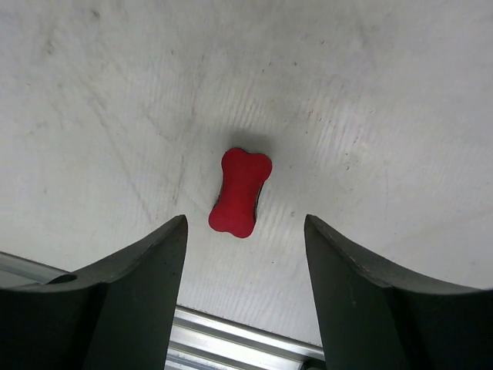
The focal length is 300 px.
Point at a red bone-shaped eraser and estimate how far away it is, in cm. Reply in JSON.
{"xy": [240, 191], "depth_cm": 23.9}
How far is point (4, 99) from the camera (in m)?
0.261
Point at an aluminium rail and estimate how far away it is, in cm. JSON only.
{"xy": [231, 339], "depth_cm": 29.6}
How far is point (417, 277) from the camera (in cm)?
7.7
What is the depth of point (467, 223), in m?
0.248
